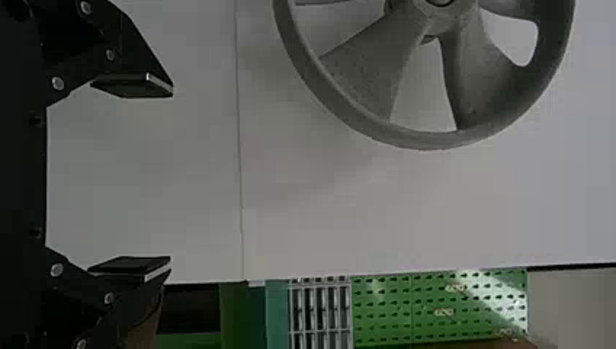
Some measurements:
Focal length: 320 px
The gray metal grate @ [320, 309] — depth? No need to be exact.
About 112 cm
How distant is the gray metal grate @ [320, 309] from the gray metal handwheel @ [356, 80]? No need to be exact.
About 100 cm
